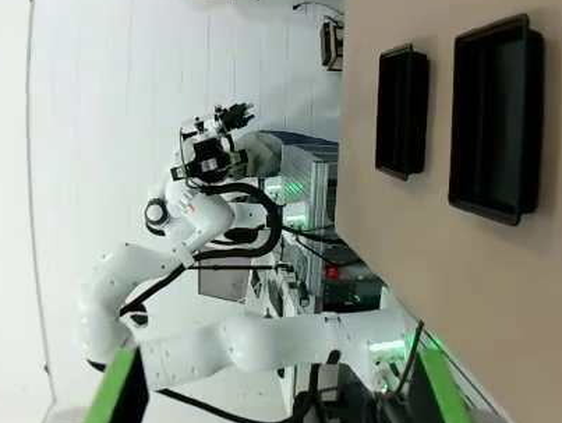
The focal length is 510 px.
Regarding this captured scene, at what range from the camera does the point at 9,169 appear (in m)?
3.504

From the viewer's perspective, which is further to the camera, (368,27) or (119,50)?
(119,50)

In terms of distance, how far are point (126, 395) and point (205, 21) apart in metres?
3.688

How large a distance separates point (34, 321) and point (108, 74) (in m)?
2.131

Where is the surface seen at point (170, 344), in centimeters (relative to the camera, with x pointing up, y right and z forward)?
(-27.9, -23.1, 100.7)

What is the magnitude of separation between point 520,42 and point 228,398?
4.097 m

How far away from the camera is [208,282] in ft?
10.651

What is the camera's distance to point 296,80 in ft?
11.942

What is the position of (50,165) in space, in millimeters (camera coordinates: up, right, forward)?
(361, -1776, 3565)

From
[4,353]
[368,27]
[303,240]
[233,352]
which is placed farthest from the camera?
[4,353]

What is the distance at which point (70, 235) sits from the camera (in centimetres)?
369.7

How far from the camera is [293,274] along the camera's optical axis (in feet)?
8.201

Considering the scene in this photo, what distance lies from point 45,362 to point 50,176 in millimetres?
1636

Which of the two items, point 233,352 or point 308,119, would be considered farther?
point 308,119

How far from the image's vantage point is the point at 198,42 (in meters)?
3.499

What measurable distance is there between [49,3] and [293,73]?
1964 millimetres

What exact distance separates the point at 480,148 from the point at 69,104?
140.23 inches

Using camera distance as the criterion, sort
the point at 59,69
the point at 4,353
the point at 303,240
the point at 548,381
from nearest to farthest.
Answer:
1. the point at 548,381
2. the point at 303,240
3. the point at 59,69
4. the point at 4,353

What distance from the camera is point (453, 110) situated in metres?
0.521

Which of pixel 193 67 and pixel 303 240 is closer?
pixel 303 240

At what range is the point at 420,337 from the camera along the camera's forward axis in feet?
2.992

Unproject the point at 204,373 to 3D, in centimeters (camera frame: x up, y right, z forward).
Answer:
(-34.5, -16.3, 101.8)

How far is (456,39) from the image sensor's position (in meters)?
0.507
